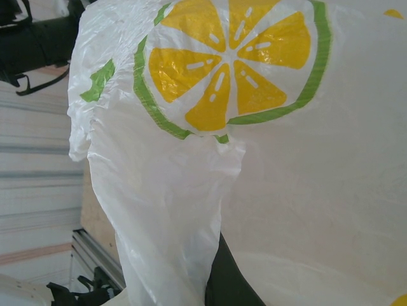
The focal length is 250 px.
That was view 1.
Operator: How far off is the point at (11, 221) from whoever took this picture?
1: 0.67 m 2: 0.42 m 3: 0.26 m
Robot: 1
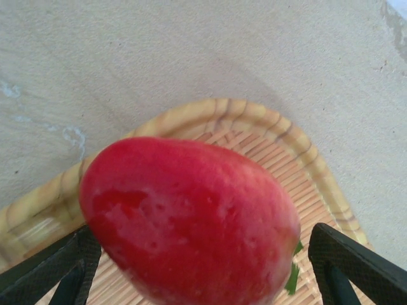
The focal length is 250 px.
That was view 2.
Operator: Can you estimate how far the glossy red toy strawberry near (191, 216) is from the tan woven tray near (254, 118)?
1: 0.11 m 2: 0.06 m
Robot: 2
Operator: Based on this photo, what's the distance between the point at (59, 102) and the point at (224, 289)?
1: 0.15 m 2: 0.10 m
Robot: 2
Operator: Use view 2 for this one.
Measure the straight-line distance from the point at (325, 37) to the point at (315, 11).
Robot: 0.02 m.
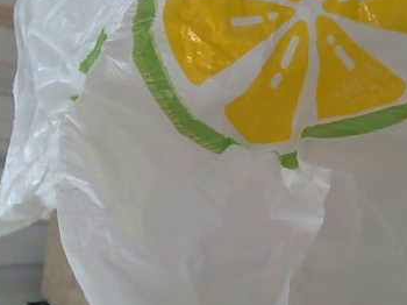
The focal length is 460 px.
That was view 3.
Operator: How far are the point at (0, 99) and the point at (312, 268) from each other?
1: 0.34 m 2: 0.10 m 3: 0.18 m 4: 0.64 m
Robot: 4
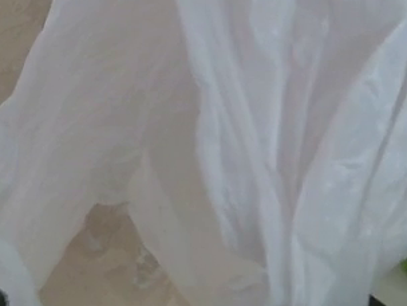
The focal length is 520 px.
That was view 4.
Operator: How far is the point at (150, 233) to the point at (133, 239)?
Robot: 0.01 m.
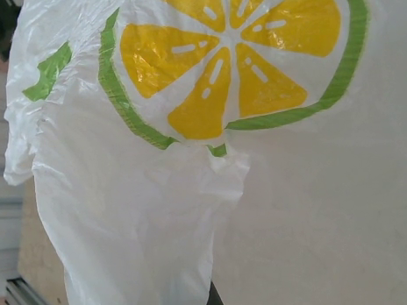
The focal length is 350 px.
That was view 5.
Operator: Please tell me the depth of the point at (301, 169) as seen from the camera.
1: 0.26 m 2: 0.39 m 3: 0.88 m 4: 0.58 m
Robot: 1
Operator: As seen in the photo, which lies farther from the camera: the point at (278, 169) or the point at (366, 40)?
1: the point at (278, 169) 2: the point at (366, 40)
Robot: 1
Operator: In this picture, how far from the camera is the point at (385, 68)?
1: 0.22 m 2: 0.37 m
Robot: 1
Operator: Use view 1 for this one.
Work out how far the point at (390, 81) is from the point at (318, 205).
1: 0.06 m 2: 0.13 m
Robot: 2
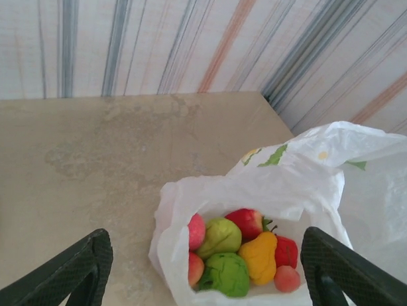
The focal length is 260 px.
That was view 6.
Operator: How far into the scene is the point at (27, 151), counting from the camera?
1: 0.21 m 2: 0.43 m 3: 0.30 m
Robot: 2
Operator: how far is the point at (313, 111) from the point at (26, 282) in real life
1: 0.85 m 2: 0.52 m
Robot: 1
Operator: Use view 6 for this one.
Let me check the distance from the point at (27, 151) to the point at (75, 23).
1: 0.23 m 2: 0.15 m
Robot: 1
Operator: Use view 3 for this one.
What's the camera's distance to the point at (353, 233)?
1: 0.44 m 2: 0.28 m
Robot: 2
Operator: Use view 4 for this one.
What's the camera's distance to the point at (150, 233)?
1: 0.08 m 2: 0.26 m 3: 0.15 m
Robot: 2
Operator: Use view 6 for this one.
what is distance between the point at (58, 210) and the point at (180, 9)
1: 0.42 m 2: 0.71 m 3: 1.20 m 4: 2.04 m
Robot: 1
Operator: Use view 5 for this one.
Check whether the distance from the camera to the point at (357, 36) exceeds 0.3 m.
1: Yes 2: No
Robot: 2
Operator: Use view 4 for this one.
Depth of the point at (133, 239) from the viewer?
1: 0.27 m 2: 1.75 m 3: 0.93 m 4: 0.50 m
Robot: 1
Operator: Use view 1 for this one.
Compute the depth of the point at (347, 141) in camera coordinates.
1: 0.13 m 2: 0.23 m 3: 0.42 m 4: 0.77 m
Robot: 2
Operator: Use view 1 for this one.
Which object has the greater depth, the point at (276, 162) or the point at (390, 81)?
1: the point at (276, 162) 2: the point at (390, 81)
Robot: 1
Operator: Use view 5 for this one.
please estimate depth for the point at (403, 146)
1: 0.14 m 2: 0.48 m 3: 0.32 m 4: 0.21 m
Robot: 4
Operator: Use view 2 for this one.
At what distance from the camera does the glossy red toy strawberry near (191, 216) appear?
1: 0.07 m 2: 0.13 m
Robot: 1
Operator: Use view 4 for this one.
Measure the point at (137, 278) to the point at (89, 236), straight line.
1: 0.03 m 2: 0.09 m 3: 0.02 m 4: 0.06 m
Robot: 1
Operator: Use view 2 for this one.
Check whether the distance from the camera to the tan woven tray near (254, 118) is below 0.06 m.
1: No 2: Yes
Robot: 1
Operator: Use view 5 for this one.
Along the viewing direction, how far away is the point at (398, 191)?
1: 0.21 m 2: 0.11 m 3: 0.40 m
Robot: 1
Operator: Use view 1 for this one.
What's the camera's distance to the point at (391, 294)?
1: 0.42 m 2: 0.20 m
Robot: 2
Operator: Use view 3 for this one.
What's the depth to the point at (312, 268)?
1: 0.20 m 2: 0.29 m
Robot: 2
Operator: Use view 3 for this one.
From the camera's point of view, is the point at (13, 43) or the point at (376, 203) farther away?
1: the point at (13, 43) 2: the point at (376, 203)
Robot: 1
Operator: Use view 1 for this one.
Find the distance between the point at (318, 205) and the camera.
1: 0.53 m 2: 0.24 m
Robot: 2
